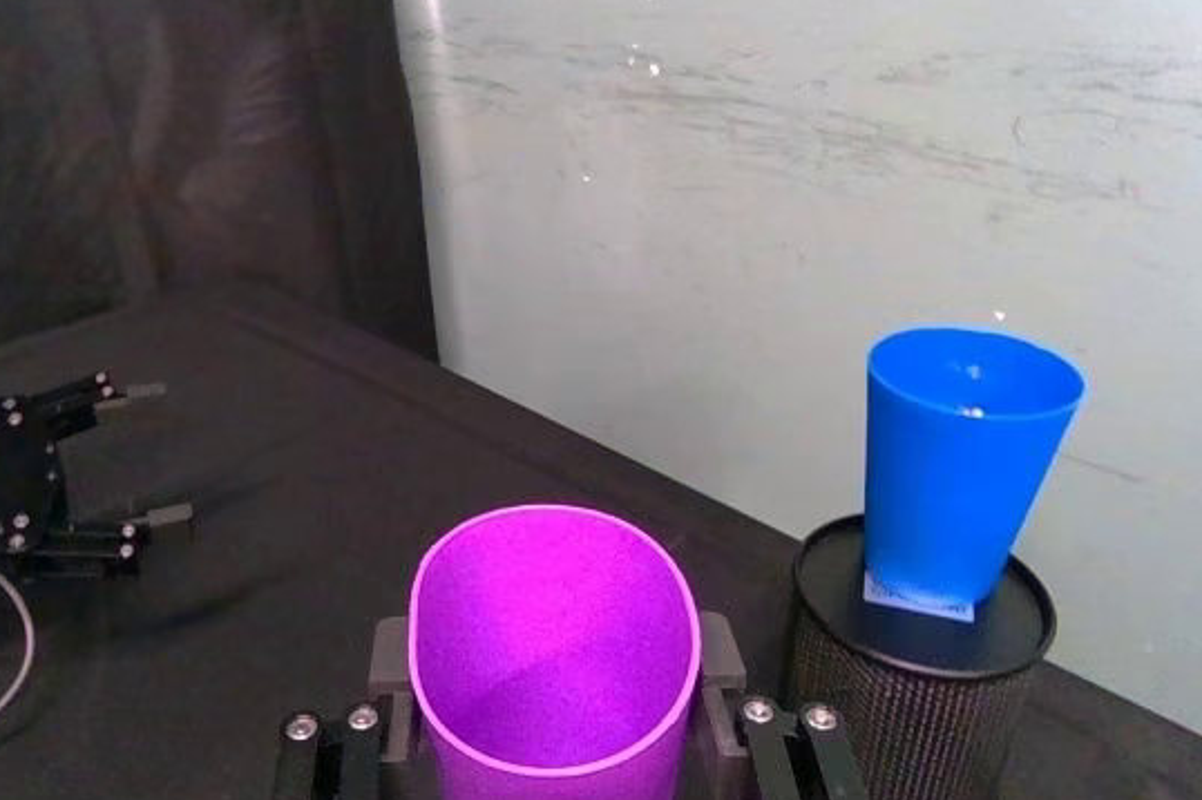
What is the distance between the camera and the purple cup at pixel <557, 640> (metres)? 0.172 m
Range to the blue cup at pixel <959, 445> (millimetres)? 264 mm
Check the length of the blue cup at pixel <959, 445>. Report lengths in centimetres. 9.3 cm
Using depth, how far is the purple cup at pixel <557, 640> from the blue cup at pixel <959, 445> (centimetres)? 16.1 cm
